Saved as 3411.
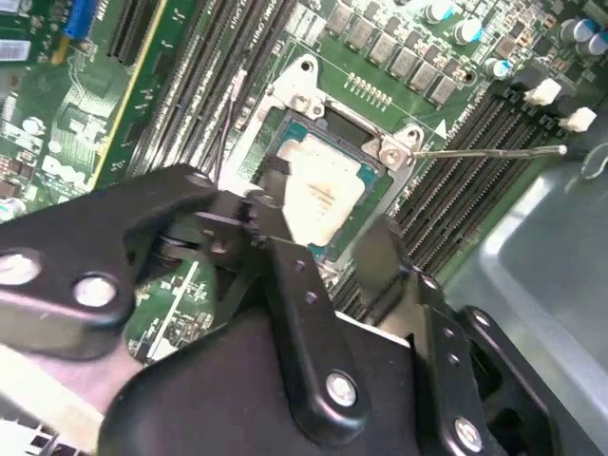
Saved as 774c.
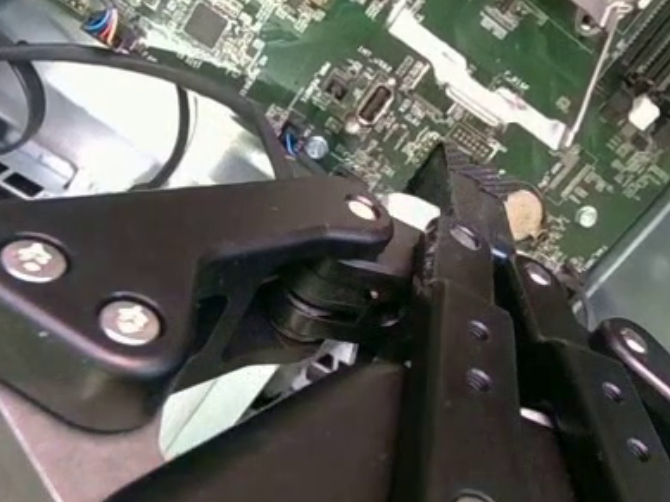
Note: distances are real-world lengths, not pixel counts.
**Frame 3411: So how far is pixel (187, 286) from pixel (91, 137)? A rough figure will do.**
9 centimetres

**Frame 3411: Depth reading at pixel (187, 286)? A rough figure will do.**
20 centimetres

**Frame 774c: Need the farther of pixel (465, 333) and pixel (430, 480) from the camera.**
pixel (465, 333)

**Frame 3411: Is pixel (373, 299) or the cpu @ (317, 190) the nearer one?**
pixel (373, 299)

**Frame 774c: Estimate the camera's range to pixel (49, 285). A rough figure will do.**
7 centimetres

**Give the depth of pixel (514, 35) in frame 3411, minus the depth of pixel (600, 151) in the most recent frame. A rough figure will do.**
-8 centimetres

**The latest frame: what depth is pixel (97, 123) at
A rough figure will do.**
26 centimetres

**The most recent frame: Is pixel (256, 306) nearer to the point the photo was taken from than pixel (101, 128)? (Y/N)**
Y

